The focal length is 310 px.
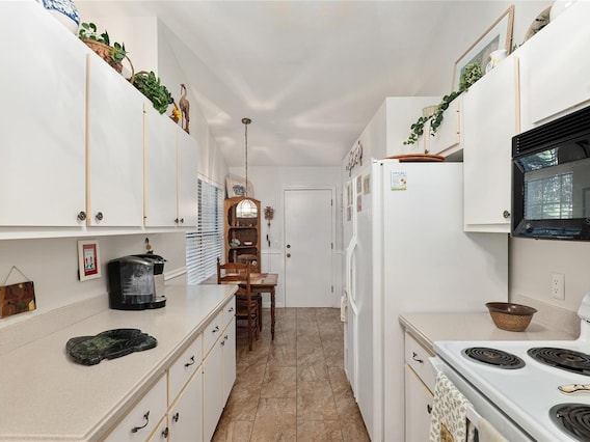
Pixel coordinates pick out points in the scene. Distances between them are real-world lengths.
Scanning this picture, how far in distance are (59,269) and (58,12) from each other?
1088 millimetres

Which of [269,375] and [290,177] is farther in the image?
[290,177]

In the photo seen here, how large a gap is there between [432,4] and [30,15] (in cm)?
250

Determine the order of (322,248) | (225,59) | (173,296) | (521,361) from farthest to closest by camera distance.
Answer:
1. (322,248)
2. (225,59)
3. (173,296)
4. (521,361)

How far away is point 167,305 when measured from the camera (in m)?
1.96

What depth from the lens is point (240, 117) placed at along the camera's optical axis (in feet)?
13.1

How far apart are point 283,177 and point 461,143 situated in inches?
155

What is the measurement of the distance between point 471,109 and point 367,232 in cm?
87

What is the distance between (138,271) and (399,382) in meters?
1.67

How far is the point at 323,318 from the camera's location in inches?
191

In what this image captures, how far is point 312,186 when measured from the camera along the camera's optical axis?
5504 millimetres

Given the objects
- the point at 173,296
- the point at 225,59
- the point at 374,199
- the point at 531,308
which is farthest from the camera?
the point at 225,59

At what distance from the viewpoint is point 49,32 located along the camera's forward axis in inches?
41.4

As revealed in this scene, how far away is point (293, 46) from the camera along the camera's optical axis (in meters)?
2.77

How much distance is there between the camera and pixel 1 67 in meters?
0.87

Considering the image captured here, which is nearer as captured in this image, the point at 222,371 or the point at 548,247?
the point at 548,247

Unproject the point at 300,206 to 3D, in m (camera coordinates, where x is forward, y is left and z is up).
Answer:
(5.50, -0.10, 0.25)

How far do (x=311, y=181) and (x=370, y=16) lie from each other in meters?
3.22

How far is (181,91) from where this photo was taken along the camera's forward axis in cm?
301

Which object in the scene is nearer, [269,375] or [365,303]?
[365,303]

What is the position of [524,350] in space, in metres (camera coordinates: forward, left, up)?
(1.25, -0.90, -0.51)

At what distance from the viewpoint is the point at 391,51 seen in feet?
9.23

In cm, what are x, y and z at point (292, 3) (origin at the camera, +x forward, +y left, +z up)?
(234, 2, 162)
